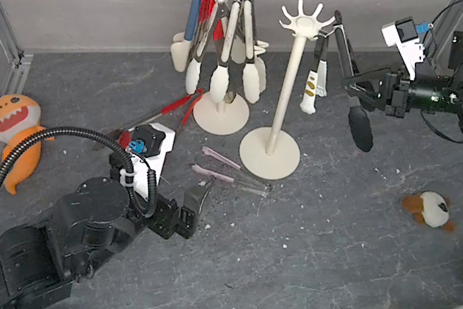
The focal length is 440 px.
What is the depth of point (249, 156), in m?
1.02
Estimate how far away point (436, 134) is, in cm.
70.1
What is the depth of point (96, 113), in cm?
110.0
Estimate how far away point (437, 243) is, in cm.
88.7
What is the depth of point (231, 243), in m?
0.89
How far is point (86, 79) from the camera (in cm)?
117.5
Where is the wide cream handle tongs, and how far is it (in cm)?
(250, 70), 87.6 cm
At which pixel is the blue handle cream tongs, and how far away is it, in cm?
(181, 47), 91.4 cm
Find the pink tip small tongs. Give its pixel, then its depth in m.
(249, 182), 0.981 m
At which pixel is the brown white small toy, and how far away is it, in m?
(431, 209), 0.903 m
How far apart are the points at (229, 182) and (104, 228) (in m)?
0.57
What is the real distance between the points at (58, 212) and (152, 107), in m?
0.68
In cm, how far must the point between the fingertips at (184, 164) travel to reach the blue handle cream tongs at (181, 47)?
34.0
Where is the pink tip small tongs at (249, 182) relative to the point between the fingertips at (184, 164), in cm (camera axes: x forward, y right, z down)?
34.4, 13.1, 10.0
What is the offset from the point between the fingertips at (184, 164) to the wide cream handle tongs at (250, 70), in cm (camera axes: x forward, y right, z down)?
23.8, 12.2, -14.6
